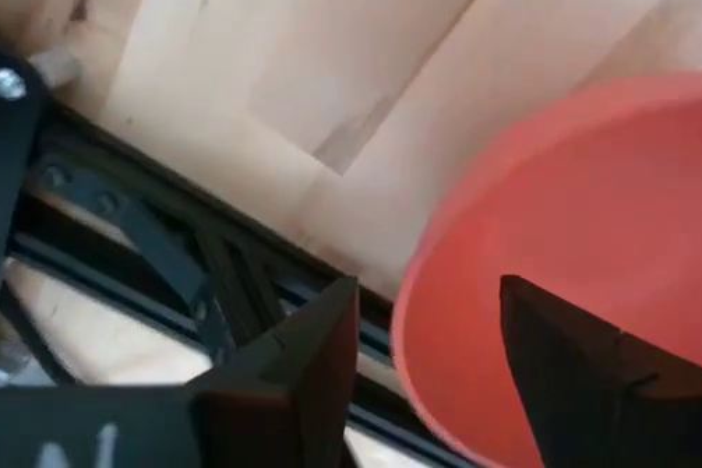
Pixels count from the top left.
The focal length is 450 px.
How far away along the pointing direction is the red plastic bowl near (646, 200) from the gripper fingertips?
(1) 0.063 m
(2) 0.107 m
Answer: 1
Estimate the left/right move needed to align the gripper with the red plastic bowl.
(1) left 0.084 m
(2) right 0.084 m
Answer: 2
Seen from my wrist camera, is the red plastic bowl above or below my line, and how far?
Answer: up 0.005 m
